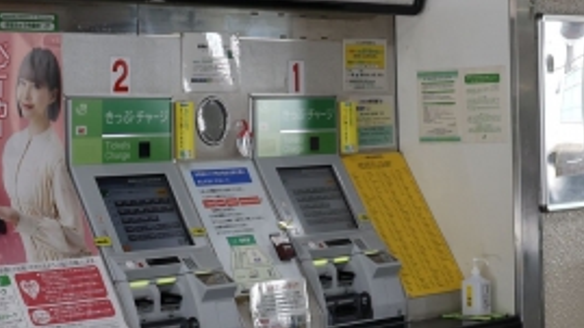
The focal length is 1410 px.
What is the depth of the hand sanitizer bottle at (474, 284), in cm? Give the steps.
Endpoints: (476, 257), (477, 318)
Physical size ≈ 23.2 cm
Size in pixels = √((477 - 476)² + (318 - 257)²) = 61 px
Distance from the camera = focal length · physical size / size in pixels = 1410 · 23.2 / 61 = 536.3 cm
